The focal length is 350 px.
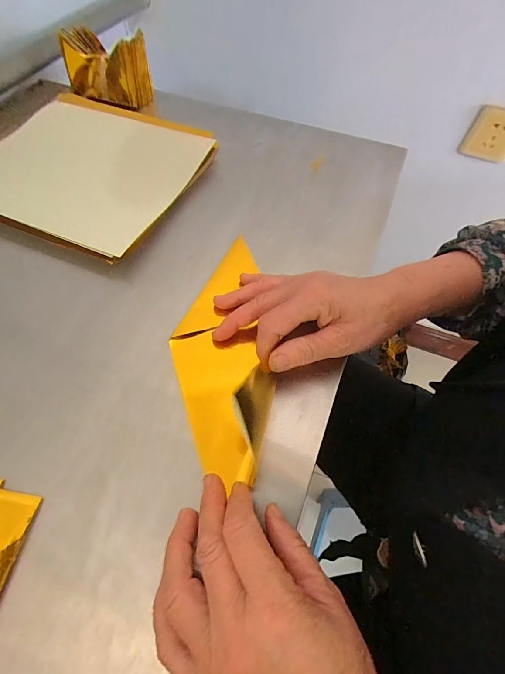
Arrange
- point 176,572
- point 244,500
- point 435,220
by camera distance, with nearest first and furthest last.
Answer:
1. point 176,572
2. point 244,500
3. point 435,220

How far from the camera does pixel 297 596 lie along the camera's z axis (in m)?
0.18

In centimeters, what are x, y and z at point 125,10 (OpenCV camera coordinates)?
(-23.7, -61.0, 64.7)

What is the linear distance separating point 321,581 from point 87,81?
63.8cm

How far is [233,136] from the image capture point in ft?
1.52

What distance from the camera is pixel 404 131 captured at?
70.8cm

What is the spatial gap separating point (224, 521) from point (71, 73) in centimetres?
59.9

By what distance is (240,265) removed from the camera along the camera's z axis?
35.0 centimetres

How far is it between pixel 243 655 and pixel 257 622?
0.59 inches

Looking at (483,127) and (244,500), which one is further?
(483,127)

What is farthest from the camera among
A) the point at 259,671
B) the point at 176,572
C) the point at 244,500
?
the point at 244,500

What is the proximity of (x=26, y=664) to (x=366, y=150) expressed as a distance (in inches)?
23.32

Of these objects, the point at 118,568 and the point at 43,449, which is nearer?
the point at 118,568

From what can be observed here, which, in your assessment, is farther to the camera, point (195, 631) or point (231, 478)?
point (231, 478)

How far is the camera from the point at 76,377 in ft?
0.97

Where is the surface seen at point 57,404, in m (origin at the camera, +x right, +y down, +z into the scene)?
(-0.160, 0.055, 0.283)

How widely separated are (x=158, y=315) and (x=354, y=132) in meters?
0.72

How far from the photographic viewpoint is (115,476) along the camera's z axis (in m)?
0.26

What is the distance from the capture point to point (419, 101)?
0.61m

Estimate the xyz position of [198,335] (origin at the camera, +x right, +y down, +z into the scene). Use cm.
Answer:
(-4.9, -0.1, 31.3)

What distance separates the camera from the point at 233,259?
354mm

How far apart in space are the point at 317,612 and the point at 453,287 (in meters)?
0.24

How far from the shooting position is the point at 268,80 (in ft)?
2.39
